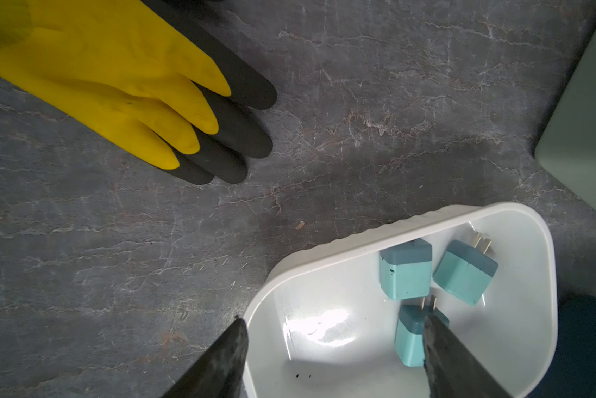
wrist cam up-down from the gripper axis to the yellow glove seen at [102, 57]:
Up by 0.10 meters
jaw tips to the yellow glove seen at [102, 57] forward along the approach axis:
0.11 meters
the yellow glove seen at [102, 57] side-to-side offset from the gripper axis:
Left by 0.14 meters
